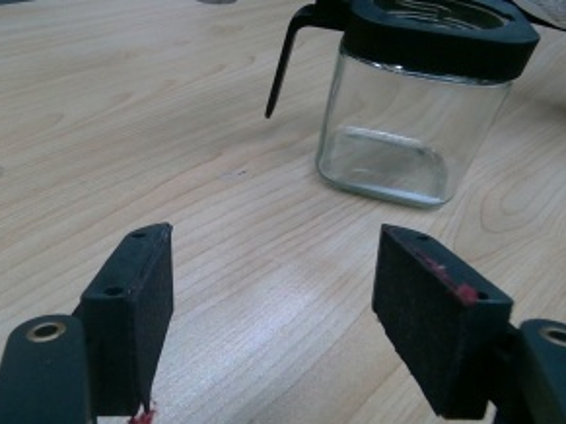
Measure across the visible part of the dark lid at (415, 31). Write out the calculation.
Real span ≈ 6.9 cm
Edge pixels: (347, 23), (534, 45)
Span in the image = √((534 − 347)² + (45 − 23)²) = 188 px
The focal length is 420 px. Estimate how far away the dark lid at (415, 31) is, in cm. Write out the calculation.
Distance = focal length × real span ÷ span in the image = 420 × 6.9 ÷ 188 = 15.4 cm
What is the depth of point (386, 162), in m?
0.198
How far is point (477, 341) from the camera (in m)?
0.069
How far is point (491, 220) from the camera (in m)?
0.207
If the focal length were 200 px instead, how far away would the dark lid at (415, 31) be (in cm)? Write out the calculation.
Distance = focal length × real span ÷ span in the image = 200 × 6.9 ÷ 188 = 7.3 cm
